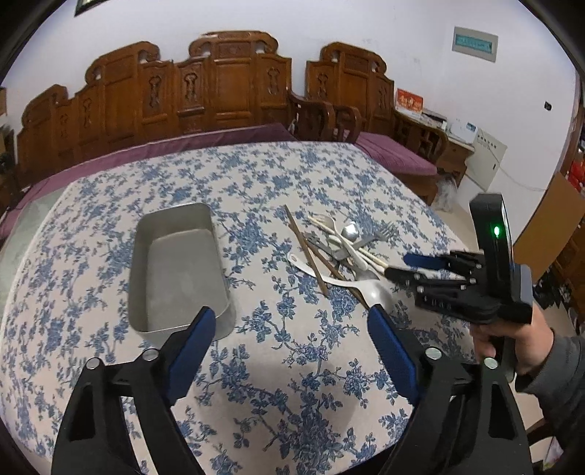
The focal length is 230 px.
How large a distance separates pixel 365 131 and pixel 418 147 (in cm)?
39.1

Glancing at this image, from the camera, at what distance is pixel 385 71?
45.29 inches

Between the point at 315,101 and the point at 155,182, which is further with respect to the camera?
the point at 315,101

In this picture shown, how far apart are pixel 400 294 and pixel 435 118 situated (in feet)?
6.11

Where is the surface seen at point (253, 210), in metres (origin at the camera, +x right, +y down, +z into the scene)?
(-0.073, -0.072, 0.419)

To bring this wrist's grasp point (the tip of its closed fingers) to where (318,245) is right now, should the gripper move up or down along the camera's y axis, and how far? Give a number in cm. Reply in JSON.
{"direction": "up", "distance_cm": 4.0}

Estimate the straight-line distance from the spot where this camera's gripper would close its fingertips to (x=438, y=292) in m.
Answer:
0.13

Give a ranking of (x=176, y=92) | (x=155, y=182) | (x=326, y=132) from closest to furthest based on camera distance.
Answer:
(x=155, y=182) → (x=326, y=132) → (x=176, y=92)

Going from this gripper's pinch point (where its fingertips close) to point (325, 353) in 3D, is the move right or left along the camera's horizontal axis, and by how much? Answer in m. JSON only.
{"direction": "right", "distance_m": 0.040}

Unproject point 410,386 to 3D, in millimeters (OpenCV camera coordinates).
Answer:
(43, 51, 63)

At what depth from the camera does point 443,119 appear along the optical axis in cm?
135.6

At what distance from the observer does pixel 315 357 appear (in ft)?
0.78

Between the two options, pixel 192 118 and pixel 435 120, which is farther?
pixel 435 120

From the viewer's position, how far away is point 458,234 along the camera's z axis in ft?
4.40

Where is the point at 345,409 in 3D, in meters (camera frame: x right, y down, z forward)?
(0.058, 0.176, 0.195)

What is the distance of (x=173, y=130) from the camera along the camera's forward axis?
1.03m

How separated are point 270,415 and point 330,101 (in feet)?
5.13

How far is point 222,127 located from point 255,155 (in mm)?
732

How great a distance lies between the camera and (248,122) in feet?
3.80

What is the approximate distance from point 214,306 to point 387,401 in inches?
9.69

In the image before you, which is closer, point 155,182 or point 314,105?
point 155,182

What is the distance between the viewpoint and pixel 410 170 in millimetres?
1002

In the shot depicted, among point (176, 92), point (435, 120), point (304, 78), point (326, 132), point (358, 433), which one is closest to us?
point (358, 433)

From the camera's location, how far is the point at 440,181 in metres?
1.42

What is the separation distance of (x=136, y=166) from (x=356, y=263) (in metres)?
0.67

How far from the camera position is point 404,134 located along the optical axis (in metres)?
1.30

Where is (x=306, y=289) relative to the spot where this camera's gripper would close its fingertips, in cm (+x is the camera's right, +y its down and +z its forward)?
(2.0, 2.1, 17.7)
